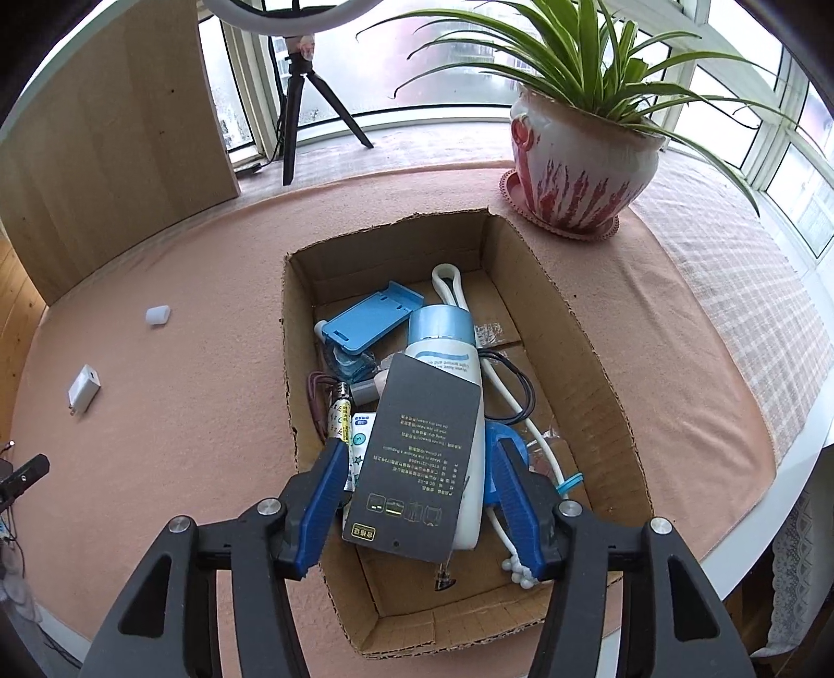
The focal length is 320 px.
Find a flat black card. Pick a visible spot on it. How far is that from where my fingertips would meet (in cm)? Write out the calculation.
Where the fingertips would meet: pixel (421, 450), depth ≈ 12.9 cm
Flat black card: pixel (417, 459), depth ≈ 14.9 cm
Forward = object depth - fingertip depth = 14.9 - 12.9 = 2.0 cm
Right of the fingertips ≈ -0.1 cm
Down from the fingertips ≈ 1.0 cm
Total distance = sqrt(forward^2 + right^2 + down^2) = sqrt(2.0^2 + (-0.1)^2 + 1.0^2) = 2.2 cm
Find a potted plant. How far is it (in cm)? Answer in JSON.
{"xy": [579, 162], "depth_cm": 21.0}
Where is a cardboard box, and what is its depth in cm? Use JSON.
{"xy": [579, 334], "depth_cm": 17.7}
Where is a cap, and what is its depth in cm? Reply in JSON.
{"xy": [158, 314], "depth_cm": 26.3}
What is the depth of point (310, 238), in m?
0.31
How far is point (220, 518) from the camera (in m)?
0.18
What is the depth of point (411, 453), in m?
0.15
